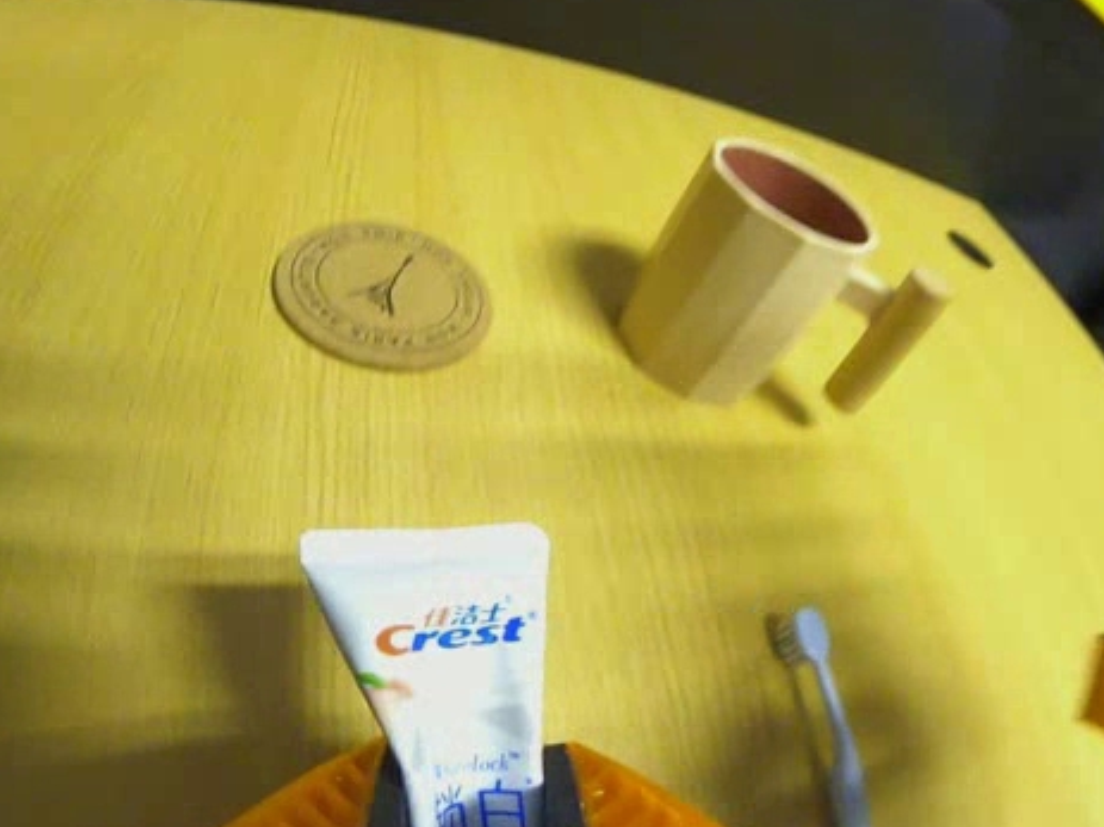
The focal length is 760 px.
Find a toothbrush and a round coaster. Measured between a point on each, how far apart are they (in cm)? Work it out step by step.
Toothbrush: pixel (802, 632), depth ≈ 25.5 cm
Round coaster: pixel (377, 287), depth ≈ 32.7 cm
Offset in the image plane ≈ 22.6 cm
Depth offset = 32.7 - 25.5 = 7.2 cm
Straight-line distance = √(offset in the image plane² + depth offset²) = √(22.6² + 7.2²) = 23.7 cm
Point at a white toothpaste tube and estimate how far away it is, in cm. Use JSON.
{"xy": [430, 589], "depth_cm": 10.8}
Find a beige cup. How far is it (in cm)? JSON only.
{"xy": [768, 239], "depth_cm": 26.6}
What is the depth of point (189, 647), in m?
0.204
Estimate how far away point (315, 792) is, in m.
0.117
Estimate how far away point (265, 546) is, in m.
0.235
